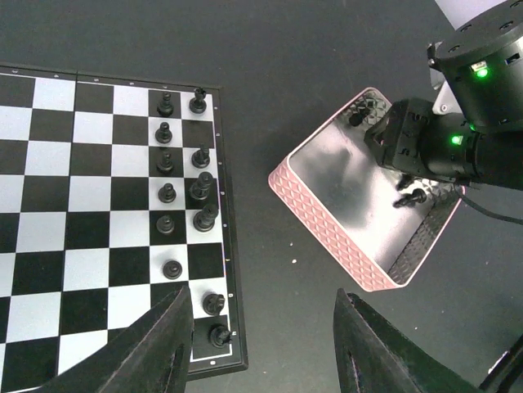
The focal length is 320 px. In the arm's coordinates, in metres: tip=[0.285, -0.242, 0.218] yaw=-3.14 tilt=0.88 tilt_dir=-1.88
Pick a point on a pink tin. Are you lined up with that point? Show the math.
Pink tin: pixel (327, 215)
Going straight down, the gripper lands at: (185, 318)
Gap right in the picture ≈ 0.120 m
Gap up in the picture ≈ 0.095 m
Picture right, in the arm's axes = (cos(yaw), sin(yaw)) = (cos(-3.14), sin(-3.14)) = (-1.000, -0.002)
Picture up, in the arm's axes = (-sin(yaw), cos(yaw)) = (0.002, -1.000)
Move = gap right × picture right + gap up × picture up = 0.120 × (-1.000, -0.002) + 0.095 × (0.002, -1.000) = (-0.120, -0.095) m
New position = tip + move = (0.285, -0.242) + (-0.120, -0.095) = (0.165, -0.337) m
Distance to move = √((-0.120)² + (-0.095)²) = 0.153 m
Lined up (within 0.02 m)? 0.153 ≥ 0.02, so no
